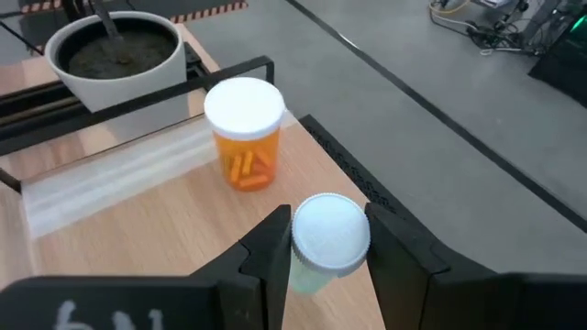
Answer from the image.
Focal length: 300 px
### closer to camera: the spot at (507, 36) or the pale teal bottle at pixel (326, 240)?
The pale teal bottle at pixel (326, 240)

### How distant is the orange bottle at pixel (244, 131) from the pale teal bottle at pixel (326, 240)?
~0.08 m

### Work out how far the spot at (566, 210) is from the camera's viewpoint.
~1.41 m

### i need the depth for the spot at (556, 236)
~1.32 m

